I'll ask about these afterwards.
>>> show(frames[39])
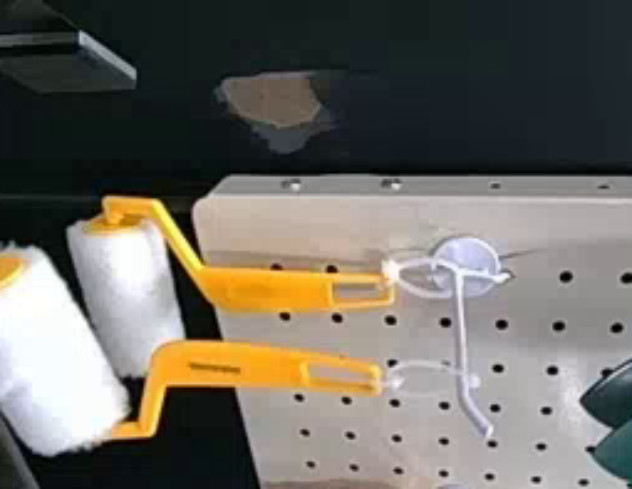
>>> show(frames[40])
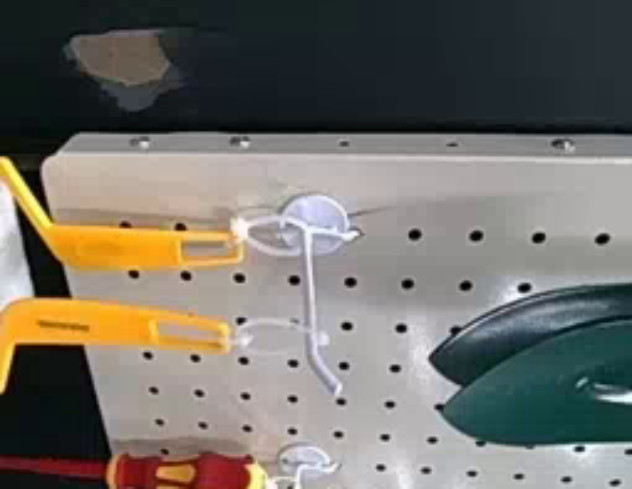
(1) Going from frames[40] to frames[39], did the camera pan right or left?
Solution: left
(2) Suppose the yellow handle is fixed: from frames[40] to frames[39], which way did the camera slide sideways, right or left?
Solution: left
